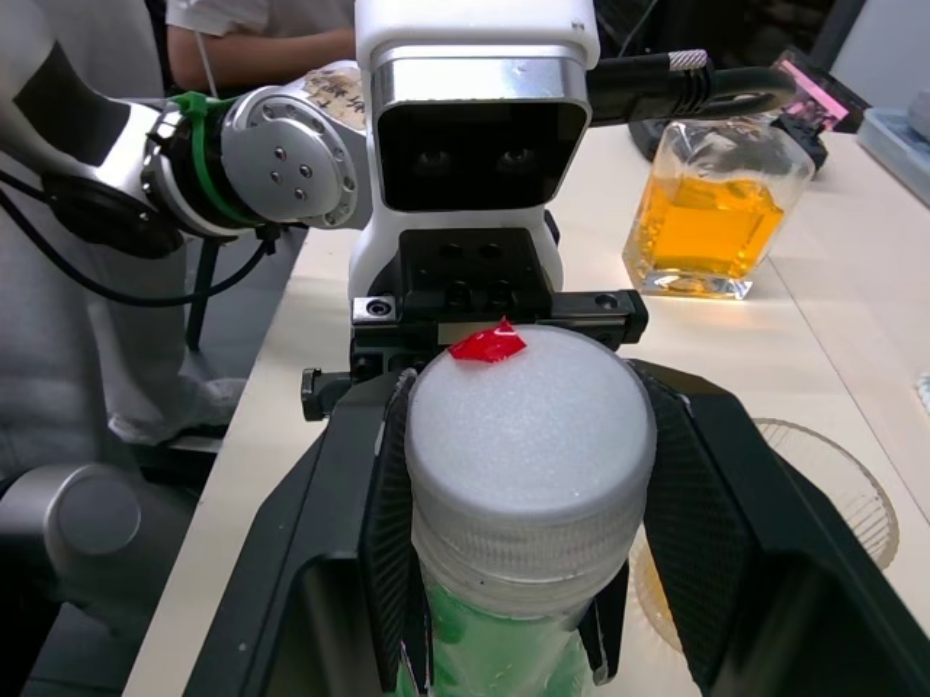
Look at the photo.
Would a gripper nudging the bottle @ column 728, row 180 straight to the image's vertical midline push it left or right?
left

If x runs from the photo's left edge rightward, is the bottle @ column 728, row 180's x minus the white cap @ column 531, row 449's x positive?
yes

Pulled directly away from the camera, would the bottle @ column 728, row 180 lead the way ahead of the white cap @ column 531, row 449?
yes

